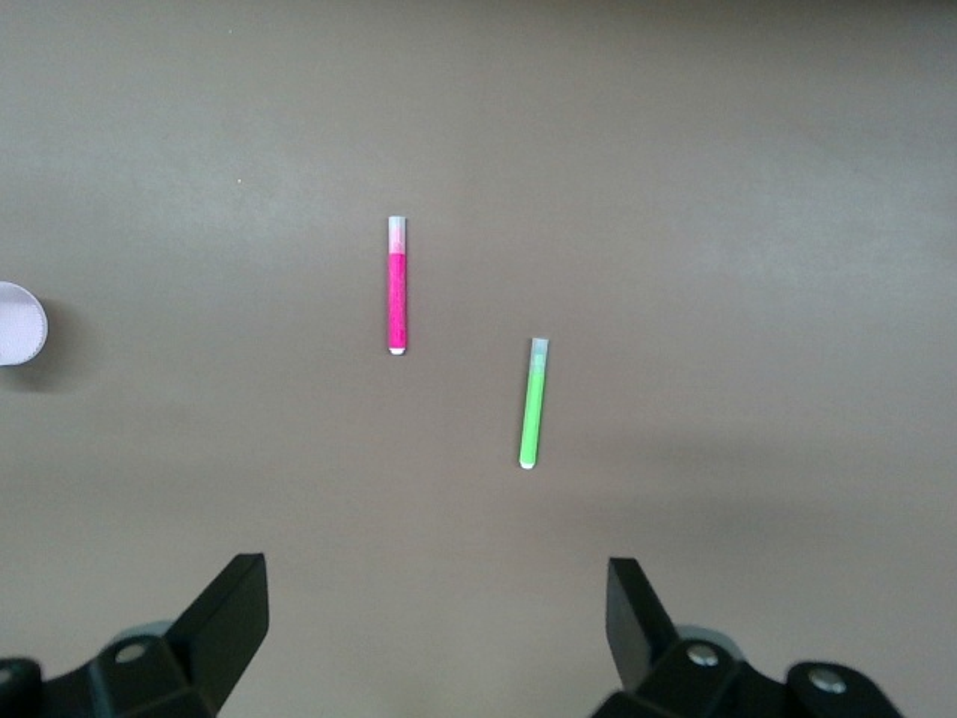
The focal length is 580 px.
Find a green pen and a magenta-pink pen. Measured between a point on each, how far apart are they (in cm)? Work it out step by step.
Green pen: at (540, 344), depth ≈ 57.4 cm
Magenta-pink pen: at (397, 223), depth ≈ 55.8 cm
Difference across the image ≈ 18.2 cm
Depth difference = 57.4 - 55.8 = 1.6 cm
Total distance = √(difference across the image² + depth difference²) = √(18.2² + 1.6²) = 18.3 cm
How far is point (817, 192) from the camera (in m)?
0.566
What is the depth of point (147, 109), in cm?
54.6
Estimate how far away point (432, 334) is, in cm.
57.7
